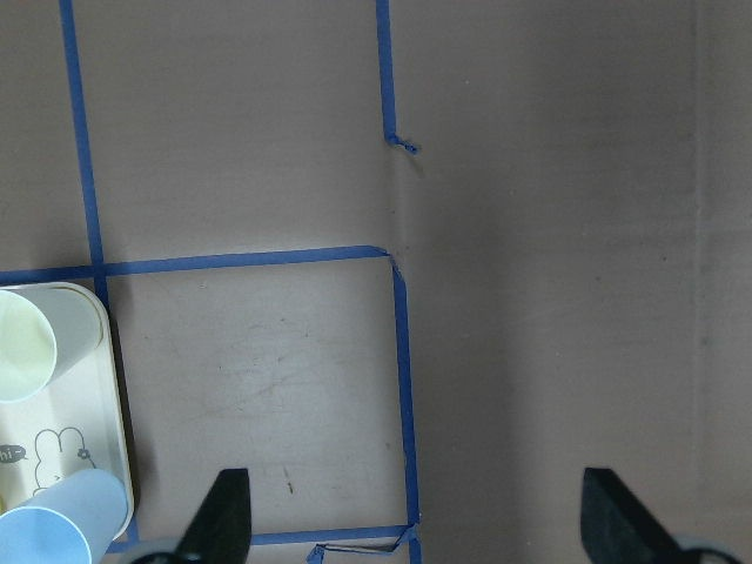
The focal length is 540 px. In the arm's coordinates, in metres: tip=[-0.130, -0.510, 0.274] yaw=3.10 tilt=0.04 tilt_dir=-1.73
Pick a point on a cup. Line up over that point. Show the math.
Cup: at (40, 523)
Spot straight below the gripper: (395, 329)
Gap right in the image ≈ -0.284 m
Gap up in the image ≈ -0.143 m
Image right, in the arm's axes = (cos(yaw), sin(yaw)) = (cos(3.10), sin(3.10)) = (-0.999, 0.042)
Image up, in the arm's axes = (-sin(yaw), cos(yaw)) = (-0.042, -0.999)
Move = gap right × image right + gap up × image up = -0.284 × (-0.999, 0.042) + (-0.143) × (-0.042, -0.999) = (0.290, 0.131) m
Goal = tip + move = (-0.130, -0.510) + (0.290, 0.131) = (0.160, -0.379) m
Distance to move = √(0.290² + 0.131²) = 0.318 m
Lined up to begin with (within 0.02 m)? 0.318 ≥ 0.02, so no
